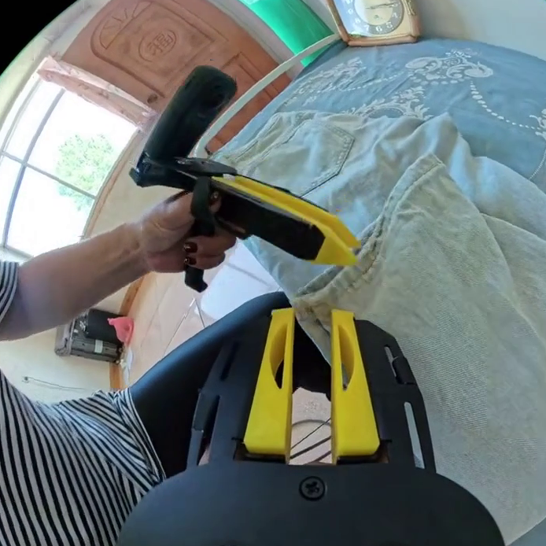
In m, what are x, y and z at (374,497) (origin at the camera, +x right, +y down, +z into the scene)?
(0.021, 0.051, 0.029)

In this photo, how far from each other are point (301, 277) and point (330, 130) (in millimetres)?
339

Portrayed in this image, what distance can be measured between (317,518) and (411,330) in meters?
0.194

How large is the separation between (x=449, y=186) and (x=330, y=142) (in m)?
0.264

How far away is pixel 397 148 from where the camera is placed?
0.954 ft

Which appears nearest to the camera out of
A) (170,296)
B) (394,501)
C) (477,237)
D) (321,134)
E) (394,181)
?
(394,501)

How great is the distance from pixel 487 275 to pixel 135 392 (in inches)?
21.32

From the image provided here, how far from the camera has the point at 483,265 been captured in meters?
0.155

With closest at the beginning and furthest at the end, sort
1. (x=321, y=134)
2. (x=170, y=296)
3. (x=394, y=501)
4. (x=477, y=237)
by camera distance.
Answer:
(x=394, y=501)
(x=477, y=237)
(x=321, y=134)
(x=170, y=296)

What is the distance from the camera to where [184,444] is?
0.274m

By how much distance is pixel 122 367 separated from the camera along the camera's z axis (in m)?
3.107

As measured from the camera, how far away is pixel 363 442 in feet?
0.158

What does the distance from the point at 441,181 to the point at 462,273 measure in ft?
0.407

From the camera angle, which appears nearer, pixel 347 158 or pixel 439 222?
pixel 439 222

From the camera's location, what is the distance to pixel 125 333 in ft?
10.091

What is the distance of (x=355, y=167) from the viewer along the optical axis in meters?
0.338

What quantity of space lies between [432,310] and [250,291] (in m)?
1.332

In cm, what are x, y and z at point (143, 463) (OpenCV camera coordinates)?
(-22.1, 27.1, 22.7)

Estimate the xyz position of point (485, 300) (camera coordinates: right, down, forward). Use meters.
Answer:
(0.198, 0.015, 0.144)

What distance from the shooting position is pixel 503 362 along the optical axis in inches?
4.42

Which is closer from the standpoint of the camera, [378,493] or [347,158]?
[378,493]

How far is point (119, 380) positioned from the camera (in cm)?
309.5

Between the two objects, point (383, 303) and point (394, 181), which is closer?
point (383, 303)
